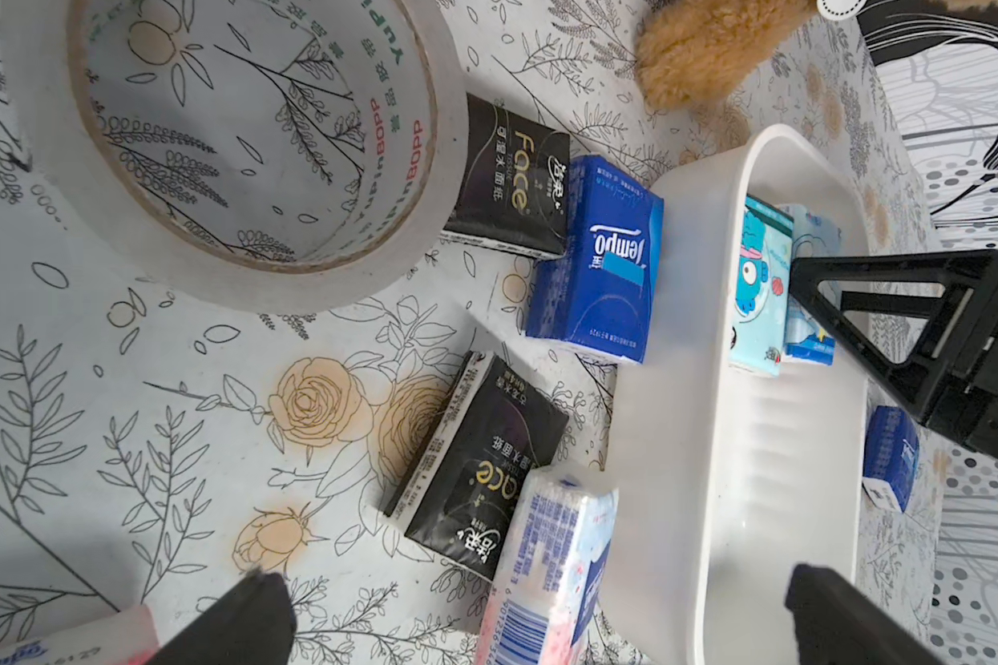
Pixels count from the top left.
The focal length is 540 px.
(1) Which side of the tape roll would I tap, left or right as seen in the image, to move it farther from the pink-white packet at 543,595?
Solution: right
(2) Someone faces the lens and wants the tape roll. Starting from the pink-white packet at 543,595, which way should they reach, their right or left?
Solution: right
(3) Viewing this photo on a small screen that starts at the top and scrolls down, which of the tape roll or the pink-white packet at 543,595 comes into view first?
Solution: the tape roll
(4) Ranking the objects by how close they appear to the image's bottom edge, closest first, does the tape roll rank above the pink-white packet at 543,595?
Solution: no
